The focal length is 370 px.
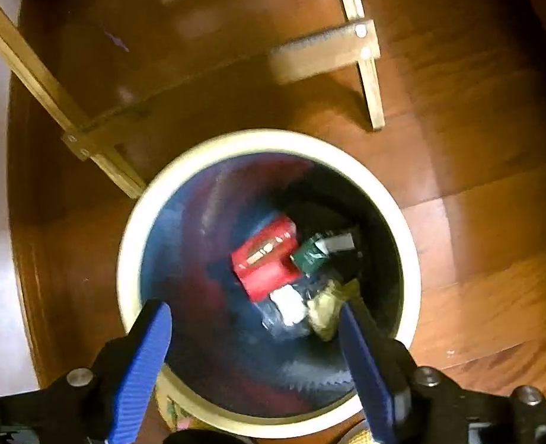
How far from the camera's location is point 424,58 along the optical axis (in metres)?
0.464

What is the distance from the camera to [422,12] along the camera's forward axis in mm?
465

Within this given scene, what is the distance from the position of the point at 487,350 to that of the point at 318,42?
45.5 centimetres

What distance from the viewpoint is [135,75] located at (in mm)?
590

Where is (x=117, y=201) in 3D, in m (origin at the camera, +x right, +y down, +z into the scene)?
(-0.263, -0.034, 0.575)

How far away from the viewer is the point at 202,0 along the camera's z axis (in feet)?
1.856

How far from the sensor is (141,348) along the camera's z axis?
0.303 ft

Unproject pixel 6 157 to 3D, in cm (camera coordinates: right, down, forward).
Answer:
(-51.6, -11.9, 55.8)

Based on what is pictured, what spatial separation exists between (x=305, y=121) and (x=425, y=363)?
383 millimetres

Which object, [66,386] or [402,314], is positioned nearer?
[66,386]

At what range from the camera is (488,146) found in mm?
437

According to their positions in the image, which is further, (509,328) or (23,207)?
(23,207)

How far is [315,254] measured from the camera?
0.413 m

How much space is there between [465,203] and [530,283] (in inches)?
6.15

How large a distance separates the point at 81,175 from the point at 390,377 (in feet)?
2.144

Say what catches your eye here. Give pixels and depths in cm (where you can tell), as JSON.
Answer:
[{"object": "crumpled yellow wrapper", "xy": [328, 306]}, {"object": "red packet", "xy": [266, 265], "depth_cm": 47.1}]

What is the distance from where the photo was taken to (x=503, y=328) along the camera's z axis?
1.379 ft

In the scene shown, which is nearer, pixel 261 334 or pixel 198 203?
pixel 198 203
